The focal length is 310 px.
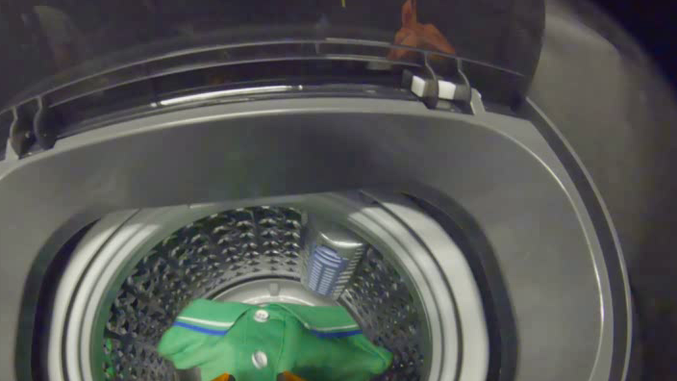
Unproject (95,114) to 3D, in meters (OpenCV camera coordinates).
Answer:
(-0.125, -0.057, 0.127)

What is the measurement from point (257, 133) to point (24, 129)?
140 mm

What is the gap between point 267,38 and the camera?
5.16 inches

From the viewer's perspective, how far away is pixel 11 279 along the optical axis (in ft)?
0.312

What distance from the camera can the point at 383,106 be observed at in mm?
139

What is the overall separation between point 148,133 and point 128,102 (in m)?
0.036

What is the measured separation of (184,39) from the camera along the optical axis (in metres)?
0.121

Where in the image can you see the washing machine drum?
(178,291)

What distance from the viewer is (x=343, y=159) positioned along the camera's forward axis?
0.152 meters

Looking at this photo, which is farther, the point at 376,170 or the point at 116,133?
the point at 376,170

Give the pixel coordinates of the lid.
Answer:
(216,12)

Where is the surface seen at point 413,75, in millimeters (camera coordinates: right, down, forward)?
(43, -71, 151)

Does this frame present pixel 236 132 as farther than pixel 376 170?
No

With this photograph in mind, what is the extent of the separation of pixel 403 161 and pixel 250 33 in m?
0.103

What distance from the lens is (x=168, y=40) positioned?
11.9 cm

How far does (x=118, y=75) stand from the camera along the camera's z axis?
0.390 ft

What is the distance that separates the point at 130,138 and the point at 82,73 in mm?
59

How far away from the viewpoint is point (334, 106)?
0.441ft

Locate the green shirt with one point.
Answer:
(269, 343)
